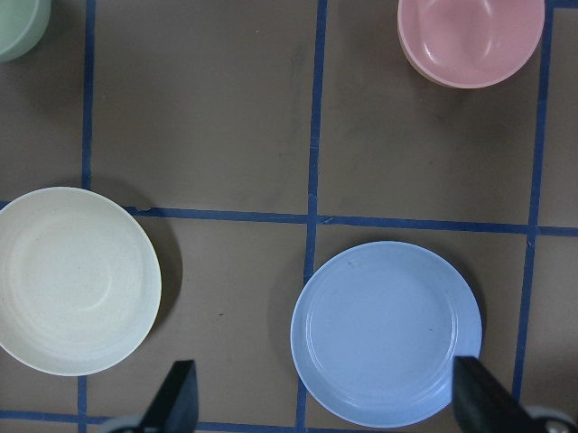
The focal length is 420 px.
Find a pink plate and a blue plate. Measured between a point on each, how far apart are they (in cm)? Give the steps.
Pink plate: at (466, 44), depth ≈ 43.7 cm
Blue plate: at (386, 315), depth ≈ 46.1 cm
Offset across the image ≈ 29.8 cm
Depth offset = 46.1 − 43.7 = 2.4 cm
Straight-line distance = √(offset across the image² + depth offset²) = √(29.8² + 2.4²) = 29.9 cm
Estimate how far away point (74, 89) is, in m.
0.451
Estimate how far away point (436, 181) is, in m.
0.453
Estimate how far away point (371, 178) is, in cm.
45.4
